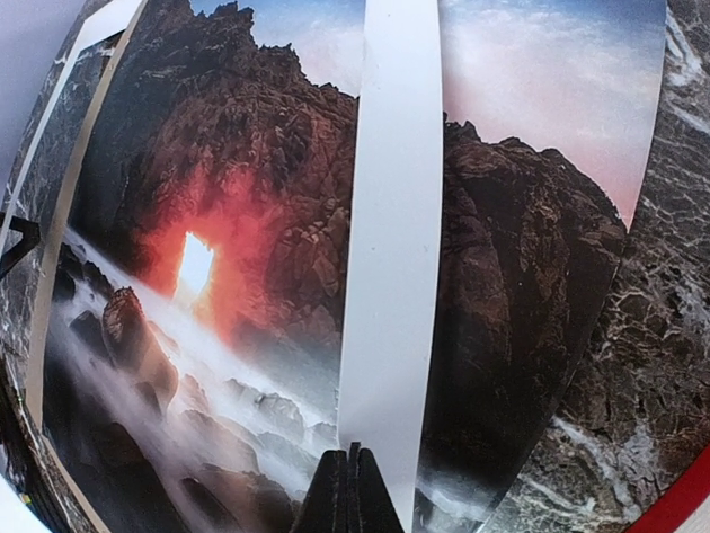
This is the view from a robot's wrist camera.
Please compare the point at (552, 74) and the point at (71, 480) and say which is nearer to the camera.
The point at (552, 74).
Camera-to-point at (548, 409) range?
9.9 centimeters.
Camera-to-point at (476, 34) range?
11.3 centimeters.
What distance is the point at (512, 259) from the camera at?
10.6 centimeters.
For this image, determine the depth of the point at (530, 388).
10.1 centimeters.
